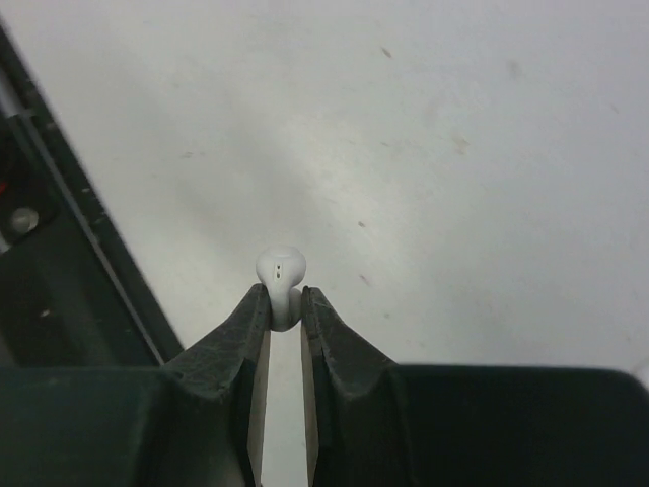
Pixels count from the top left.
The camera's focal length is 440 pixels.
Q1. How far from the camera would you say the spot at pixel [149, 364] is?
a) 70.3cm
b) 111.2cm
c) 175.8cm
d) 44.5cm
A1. d)

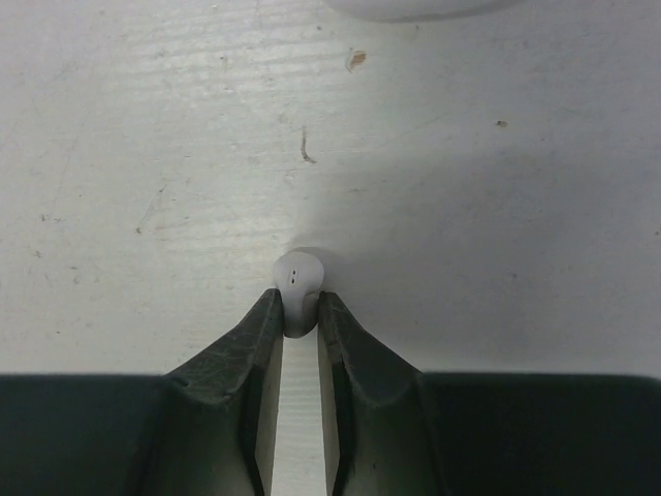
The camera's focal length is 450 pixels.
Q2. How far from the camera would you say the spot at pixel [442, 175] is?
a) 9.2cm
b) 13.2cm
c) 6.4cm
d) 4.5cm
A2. b)

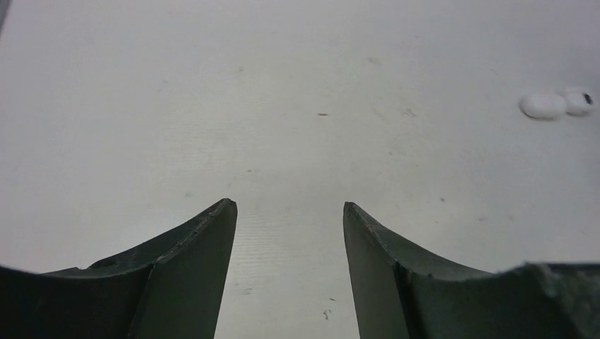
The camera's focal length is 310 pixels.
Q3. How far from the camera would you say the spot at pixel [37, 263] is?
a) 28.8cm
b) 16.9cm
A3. a)

